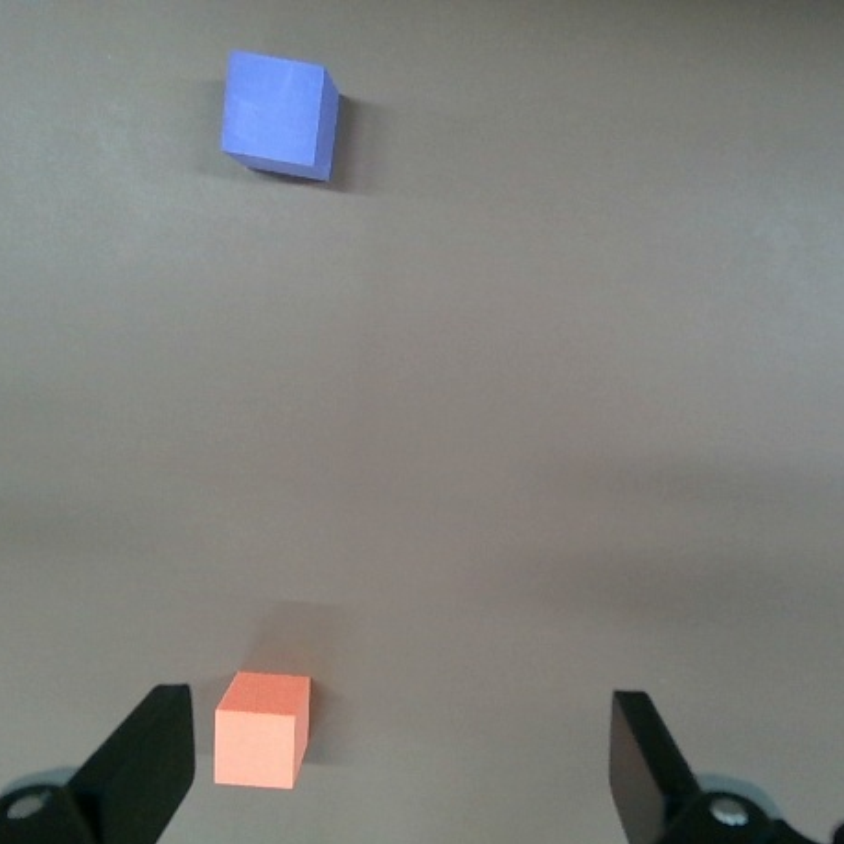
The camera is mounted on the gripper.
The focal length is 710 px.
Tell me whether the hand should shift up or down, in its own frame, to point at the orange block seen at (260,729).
down

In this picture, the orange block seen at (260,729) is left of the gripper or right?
left

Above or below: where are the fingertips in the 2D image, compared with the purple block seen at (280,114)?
below

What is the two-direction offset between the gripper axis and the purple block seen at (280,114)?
9.6 centimetres left and 23.2 centimetres up

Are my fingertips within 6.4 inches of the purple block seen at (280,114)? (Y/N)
N

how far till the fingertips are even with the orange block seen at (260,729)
around 35.3 centimetres

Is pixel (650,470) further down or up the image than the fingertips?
up

